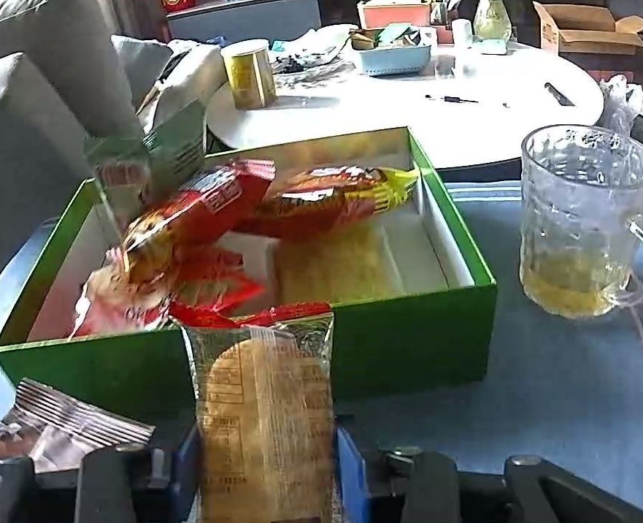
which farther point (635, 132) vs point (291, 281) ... Point (635, 132)
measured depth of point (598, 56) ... 1890mm
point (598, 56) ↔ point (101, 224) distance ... 2123mm
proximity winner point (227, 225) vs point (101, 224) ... Point (227, 225)
